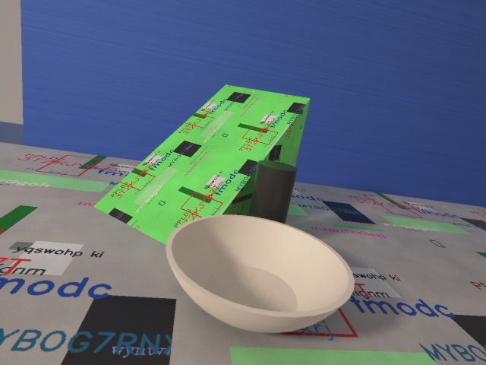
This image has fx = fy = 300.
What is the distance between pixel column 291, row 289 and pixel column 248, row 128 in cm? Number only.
17.0
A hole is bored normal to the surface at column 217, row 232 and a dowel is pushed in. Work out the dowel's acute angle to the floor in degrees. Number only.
31
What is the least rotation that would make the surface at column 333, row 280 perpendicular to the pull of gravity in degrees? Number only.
59
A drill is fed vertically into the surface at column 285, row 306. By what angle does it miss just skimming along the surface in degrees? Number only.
90
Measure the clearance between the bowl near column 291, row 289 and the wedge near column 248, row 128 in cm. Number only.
1.4
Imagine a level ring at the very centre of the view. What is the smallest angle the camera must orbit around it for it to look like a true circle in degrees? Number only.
75
